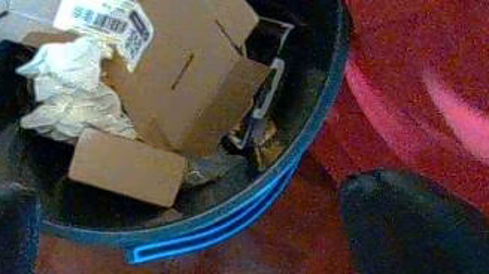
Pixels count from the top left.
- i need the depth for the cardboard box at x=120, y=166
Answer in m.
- 0.445 meters
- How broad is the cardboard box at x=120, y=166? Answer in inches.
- 1.6 inches
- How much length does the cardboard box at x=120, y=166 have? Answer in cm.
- 8.1 centimeters
